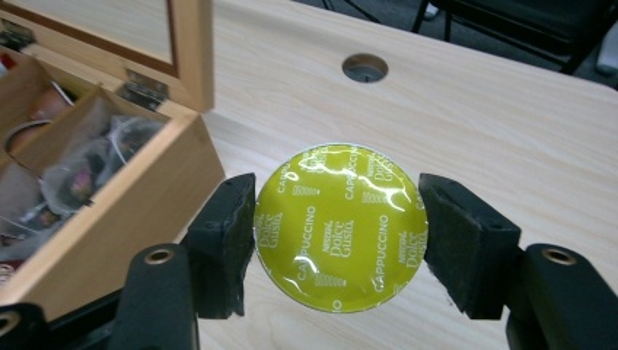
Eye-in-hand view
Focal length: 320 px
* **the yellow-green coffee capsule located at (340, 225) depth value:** 8.2 centimeters
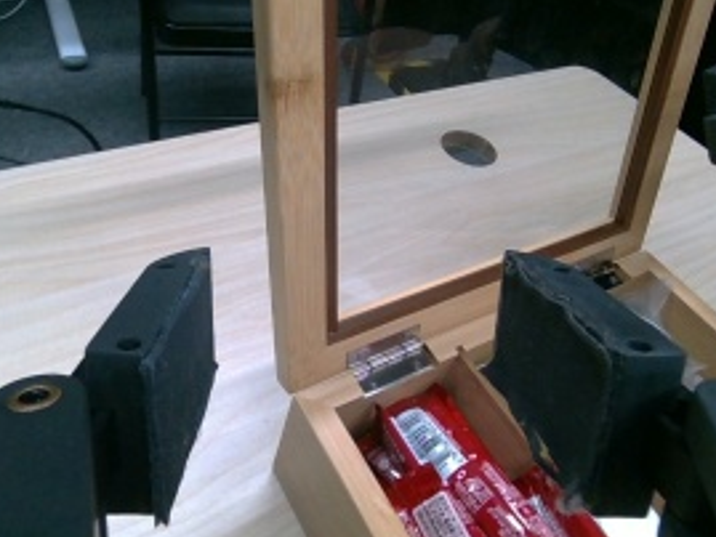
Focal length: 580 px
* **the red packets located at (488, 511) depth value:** 22.3 centimeters
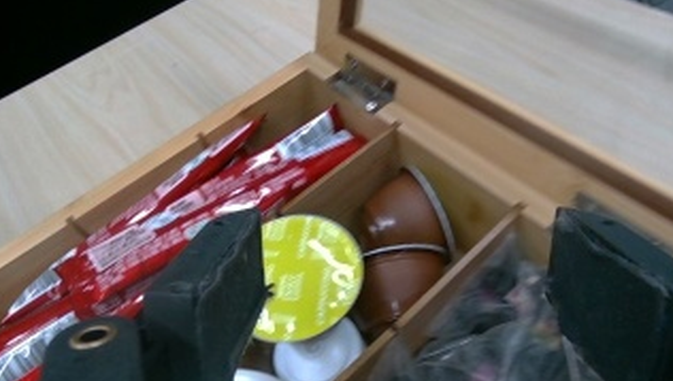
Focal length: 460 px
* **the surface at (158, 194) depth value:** 21.6 centimeters
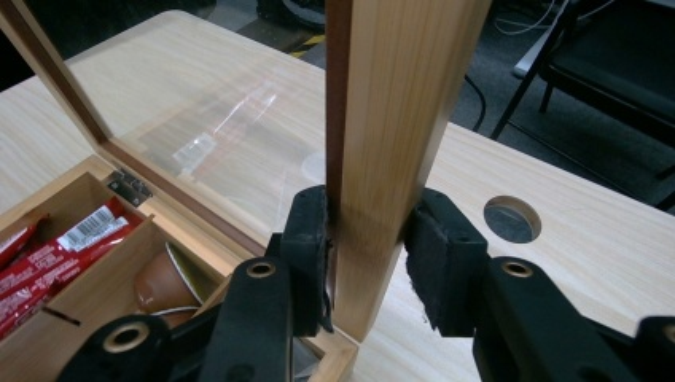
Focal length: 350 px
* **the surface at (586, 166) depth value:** 116.3 centimeters
